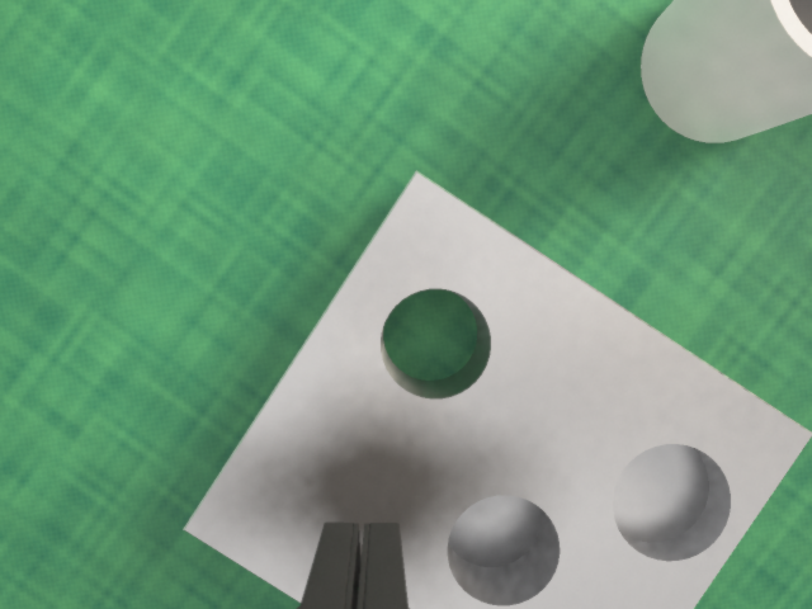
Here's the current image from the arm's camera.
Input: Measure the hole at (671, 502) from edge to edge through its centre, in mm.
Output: 31
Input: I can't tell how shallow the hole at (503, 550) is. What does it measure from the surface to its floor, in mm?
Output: 22
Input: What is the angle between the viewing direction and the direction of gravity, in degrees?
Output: 3
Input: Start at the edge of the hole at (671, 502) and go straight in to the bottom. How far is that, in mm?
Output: 12
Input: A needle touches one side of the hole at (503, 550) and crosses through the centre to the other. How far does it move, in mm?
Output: 29
